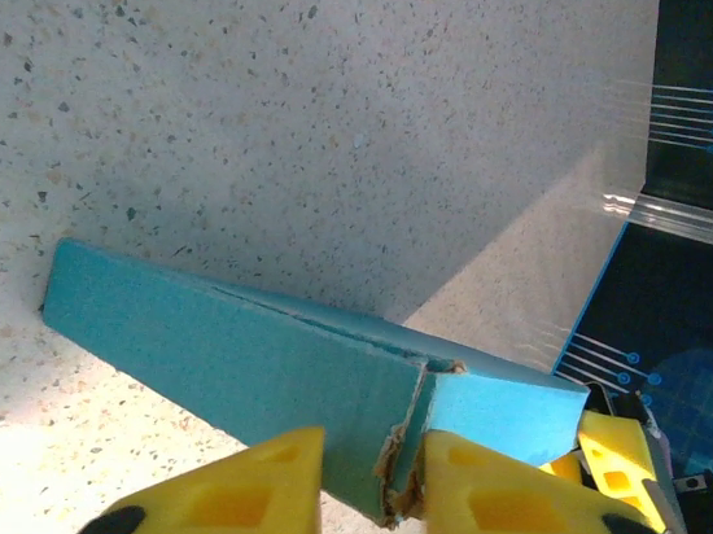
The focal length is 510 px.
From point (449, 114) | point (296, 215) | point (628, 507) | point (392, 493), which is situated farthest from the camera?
point (449, 114)

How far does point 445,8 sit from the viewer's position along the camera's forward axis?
26.4cm

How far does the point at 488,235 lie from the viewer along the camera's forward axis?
0.406m

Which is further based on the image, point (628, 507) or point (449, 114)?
point (449, 114)

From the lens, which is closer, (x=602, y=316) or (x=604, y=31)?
(x=604, y=31)

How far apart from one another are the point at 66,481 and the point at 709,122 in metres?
0.797

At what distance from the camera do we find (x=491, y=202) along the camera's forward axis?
0.392m

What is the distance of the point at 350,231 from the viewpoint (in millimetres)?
266

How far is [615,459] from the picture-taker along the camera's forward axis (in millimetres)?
229

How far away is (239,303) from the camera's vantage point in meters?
0.115

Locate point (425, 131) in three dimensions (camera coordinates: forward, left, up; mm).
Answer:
(289, -40, 77)

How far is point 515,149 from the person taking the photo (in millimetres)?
392

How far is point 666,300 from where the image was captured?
0.816 metres

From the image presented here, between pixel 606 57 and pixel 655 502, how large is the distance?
0.416 m

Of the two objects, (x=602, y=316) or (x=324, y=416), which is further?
(x=602, y=316)

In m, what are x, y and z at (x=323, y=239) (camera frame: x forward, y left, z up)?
(0.252, 0.016, 0.014)

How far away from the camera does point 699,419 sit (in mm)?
727

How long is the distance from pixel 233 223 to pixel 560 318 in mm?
604

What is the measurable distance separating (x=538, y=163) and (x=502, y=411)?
358mm

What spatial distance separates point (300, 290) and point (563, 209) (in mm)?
388

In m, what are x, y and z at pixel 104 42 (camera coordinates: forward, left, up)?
(0.147, 0.073, 0.065)

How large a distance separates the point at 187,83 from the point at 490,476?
15.5 cm

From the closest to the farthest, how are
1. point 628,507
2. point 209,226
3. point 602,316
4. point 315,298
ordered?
point 628,507
point 209,226
point 315,298
point 602,316
